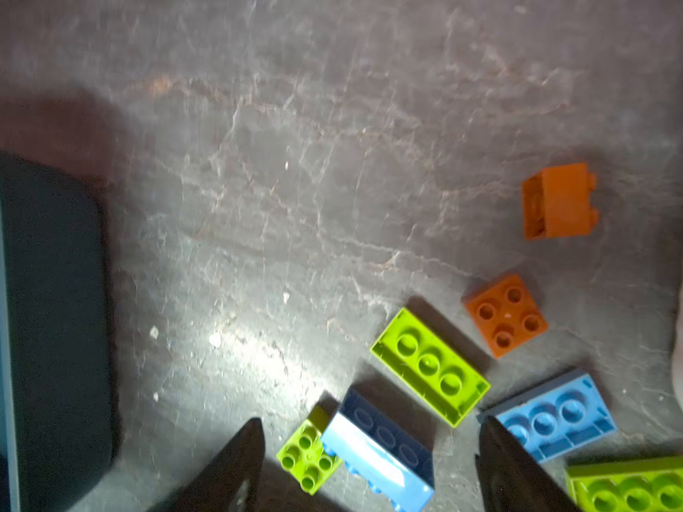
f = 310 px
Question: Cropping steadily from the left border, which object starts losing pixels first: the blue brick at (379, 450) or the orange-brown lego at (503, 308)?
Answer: The blue brick

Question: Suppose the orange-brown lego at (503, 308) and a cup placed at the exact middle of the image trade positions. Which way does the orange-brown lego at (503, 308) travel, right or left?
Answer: Left

